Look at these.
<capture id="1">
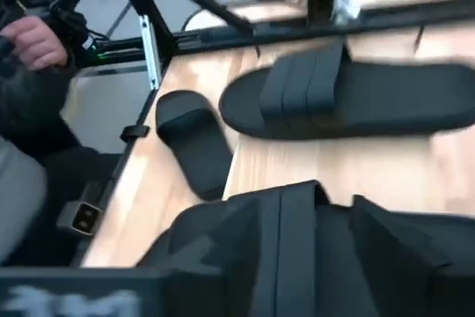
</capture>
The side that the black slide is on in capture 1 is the right.
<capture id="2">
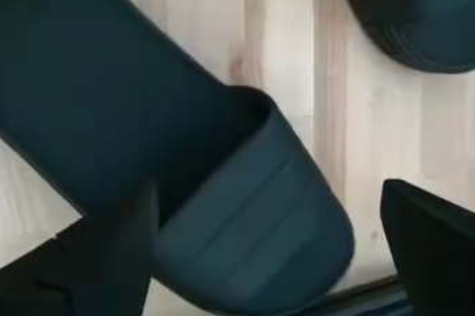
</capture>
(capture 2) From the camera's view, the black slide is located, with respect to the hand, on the left.
